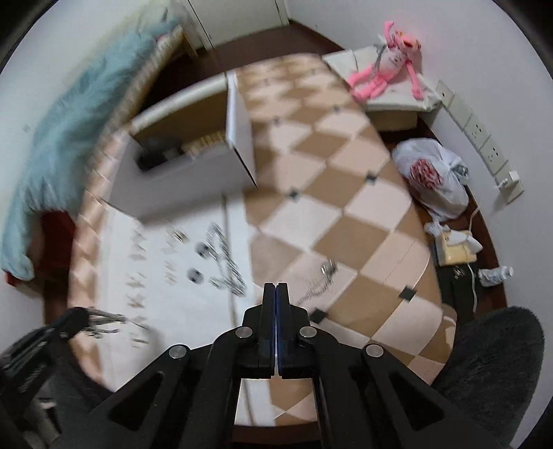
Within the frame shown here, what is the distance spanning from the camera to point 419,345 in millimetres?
140

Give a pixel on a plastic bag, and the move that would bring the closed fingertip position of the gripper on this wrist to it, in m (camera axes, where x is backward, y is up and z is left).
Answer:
(432, 180), offset (-0.320, 0.187, -0.427)

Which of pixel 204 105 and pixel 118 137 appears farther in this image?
pixel 118 137

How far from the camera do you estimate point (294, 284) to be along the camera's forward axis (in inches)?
7.39

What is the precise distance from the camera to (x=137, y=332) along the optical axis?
0.207 metres

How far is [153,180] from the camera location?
188 millimetres

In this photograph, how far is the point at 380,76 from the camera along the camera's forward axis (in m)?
0.556

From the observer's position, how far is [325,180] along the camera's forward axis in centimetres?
21.4

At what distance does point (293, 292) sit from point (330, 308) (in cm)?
3.6

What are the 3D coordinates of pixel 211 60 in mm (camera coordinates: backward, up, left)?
(-1379, 1582, 573)

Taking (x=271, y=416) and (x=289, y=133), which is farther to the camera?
(x=289, y=133)

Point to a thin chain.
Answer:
(320,283)

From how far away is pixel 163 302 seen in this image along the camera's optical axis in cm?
21.2

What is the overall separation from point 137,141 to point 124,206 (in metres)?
0.116

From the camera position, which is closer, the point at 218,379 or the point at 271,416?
the point at 218,379

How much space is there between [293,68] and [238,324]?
0.418 metres

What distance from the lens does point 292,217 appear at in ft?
0.686

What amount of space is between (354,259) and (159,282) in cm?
21.4

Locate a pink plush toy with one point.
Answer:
[391,66]

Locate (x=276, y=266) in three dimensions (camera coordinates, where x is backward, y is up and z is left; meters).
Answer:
(-0.197, -0.029, -0.002)
